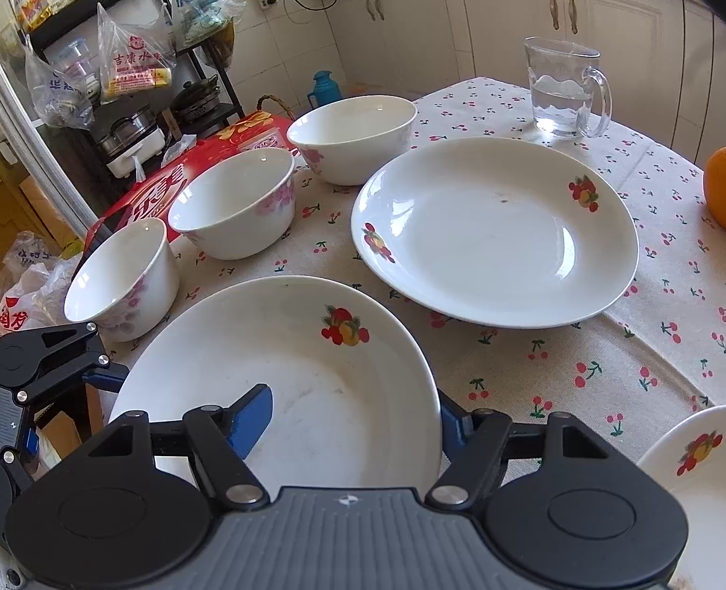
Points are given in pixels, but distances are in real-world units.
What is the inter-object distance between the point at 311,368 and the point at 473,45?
129.1cm

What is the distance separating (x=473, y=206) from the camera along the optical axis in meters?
0.244

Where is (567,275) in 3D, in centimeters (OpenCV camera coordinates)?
(12.6, -1.4, 18.9)

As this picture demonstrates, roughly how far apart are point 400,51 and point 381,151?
54.41 inches

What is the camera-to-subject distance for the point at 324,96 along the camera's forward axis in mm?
1421

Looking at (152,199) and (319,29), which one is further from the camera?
(319,29)

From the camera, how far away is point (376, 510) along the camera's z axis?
50 millimetres

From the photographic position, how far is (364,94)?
1513 mm

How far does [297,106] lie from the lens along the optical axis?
1571 mm

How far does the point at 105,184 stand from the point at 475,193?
52.09 inches

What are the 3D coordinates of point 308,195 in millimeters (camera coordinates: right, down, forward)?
(-47, -88, 294)

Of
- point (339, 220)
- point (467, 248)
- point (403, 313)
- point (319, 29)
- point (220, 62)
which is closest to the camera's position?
point (403, 313)

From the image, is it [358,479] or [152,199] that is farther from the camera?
[152,199]

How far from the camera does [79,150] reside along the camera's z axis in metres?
0.937

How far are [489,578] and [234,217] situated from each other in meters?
0.222

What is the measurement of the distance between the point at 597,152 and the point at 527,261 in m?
0.186

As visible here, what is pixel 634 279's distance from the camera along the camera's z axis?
0.174m

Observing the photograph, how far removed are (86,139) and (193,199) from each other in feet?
4.136

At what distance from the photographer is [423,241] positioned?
9.10 inches

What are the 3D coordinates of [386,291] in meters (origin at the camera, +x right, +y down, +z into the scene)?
(0.014, -0.002, 0.211)

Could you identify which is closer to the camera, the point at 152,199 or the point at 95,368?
the point at 95,368

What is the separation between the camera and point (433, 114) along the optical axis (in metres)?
0.359

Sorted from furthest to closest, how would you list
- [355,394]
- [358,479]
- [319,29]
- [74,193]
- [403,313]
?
1. [319,29]
2. [74,193]
3. [403,313]
4. [355,394]
5. [358,479]
